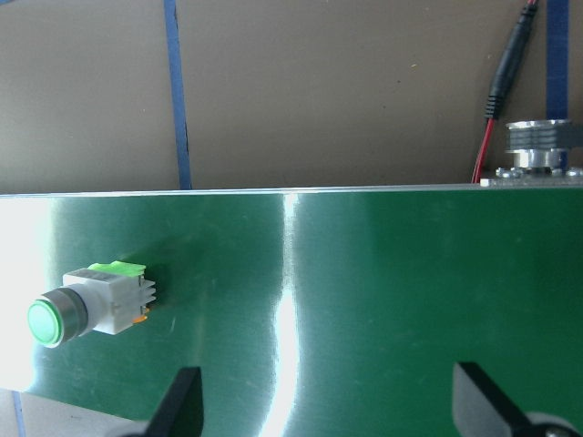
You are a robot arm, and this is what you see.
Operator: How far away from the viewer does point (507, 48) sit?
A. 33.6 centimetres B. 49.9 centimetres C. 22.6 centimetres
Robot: C. 22.6 centimetres
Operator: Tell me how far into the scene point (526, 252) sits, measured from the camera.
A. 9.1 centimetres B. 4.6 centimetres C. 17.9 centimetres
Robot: C. 17.9 centimetres
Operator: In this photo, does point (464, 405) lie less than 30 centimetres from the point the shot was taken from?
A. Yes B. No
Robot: A. Yes
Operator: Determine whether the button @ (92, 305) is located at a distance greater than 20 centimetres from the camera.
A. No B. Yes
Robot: B. Yes
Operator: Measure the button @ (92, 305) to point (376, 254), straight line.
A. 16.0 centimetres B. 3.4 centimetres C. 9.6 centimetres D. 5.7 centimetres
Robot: A. 16.0 centimetres
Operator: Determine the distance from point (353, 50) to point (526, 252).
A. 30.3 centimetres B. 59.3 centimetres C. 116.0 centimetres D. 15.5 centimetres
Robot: D. 15.5 centimetres
